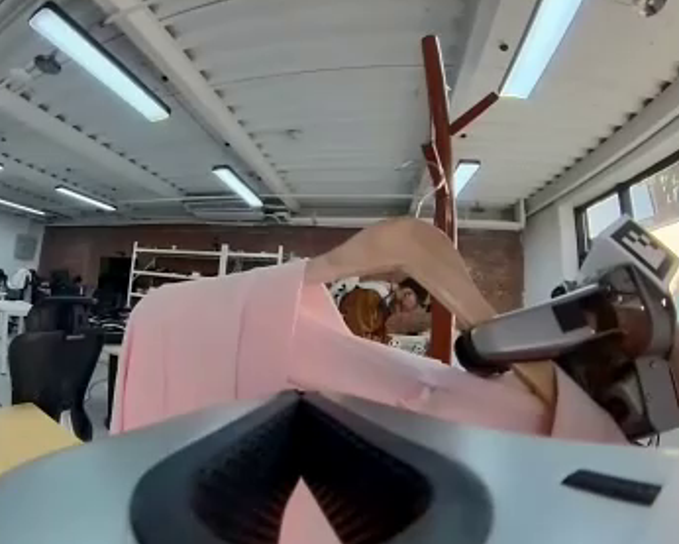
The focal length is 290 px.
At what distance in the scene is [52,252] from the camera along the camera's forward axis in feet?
13.928

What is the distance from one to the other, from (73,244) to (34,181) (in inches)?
58.77

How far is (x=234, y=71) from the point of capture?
1900 mm

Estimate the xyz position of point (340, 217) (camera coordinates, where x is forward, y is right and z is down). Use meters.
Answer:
(4.709, 0.023, -0.878)

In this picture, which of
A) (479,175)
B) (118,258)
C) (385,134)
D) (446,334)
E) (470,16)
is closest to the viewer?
(446,334)

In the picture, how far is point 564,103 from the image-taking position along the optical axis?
2.105m

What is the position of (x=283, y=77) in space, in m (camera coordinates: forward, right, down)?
(2.011, -0.404, -1.509)

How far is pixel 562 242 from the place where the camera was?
12.493ft

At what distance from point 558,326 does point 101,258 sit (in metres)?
6.125

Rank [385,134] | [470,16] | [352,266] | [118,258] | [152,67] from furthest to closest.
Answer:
[118,258] > [385,134] > [152,67] > [470,16] > [352,266]

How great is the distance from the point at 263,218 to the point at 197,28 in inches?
129.25

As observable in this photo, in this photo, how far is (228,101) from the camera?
2.273 meters

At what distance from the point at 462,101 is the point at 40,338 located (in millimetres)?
2871

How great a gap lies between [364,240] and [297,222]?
451.7 cm

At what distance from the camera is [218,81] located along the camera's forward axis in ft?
6.575

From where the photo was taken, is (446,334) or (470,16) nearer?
(446,334)

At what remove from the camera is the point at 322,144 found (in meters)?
3.111

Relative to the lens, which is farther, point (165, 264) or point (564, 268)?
point (165, 264)

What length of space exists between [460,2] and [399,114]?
1.239 metres

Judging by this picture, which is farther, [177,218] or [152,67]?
[177,218]

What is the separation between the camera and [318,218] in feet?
15.204

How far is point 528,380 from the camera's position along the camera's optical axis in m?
0.172

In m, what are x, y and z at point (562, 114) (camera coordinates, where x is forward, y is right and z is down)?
(2.273, 2.112, -1.408)
